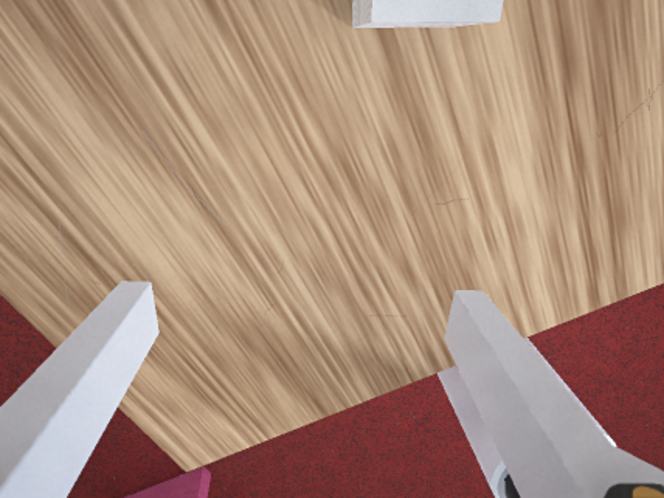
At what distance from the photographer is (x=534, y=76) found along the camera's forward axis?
7.31 inches

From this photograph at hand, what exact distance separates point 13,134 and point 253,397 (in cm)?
19.0

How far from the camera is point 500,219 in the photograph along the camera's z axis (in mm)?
216

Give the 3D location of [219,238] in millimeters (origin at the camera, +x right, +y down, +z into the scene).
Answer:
(-58, -5, 204)

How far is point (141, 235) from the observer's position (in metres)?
0.198

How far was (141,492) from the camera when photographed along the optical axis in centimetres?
162.9

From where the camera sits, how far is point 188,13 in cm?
16.0

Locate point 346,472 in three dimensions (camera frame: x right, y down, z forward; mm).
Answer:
(57, 955, 1718)

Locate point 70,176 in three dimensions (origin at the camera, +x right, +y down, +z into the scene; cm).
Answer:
(-12.1, -3.4, 18.2)

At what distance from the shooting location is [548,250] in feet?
0.748

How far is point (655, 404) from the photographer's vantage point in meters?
1.711

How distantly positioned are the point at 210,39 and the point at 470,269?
0.172 metres

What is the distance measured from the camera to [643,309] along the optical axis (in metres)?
1.473

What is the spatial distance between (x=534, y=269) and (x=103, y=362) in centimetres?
22.4

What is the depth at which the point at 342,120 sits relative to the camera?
0.606ft
